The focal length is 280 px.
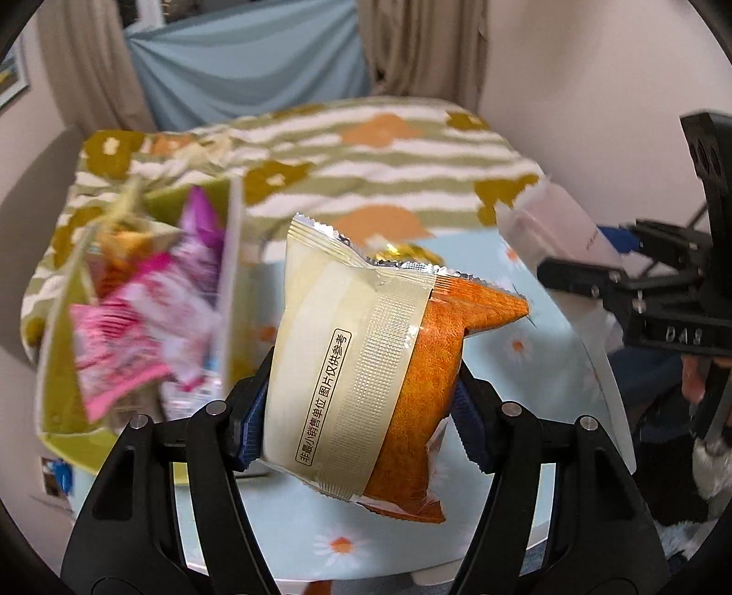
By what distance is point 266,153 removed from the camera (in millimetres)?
835

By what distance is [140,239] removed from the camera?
0.216 m

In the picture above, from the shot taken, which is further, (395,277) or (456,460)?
(456,460)

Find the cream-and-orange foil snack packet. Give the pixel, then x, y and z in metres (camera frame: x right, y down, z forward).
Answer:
(366,361), at (0.000, 0.019, 0.082)

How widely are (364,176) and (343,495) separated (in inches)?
30.44

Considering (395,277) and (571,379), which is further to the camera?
(571,379)

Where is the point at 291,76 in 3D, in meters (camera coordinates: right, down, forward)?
(-0.386, -1.117, 1.083)

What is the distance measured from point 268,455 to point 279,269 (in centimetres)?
30.8

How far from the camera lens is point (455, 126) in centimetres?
89.9

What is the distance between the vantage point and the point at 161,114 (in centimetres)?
98.8

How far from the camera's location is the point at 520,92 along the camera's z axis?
0.820 meters

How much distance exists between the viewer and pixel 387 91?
42.02 inches

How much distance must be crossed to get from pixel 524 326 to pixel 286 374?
1.042 feet

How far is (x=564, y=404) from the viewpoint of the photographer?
9.98 inches

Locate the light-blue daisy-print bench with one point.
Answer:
(292, 527)

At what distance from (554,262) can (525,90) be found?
117.4 cm

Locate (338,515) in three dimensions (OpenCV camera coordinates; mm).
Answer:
(-26, 212, 213)

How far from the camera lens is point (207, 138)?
871 millimetres
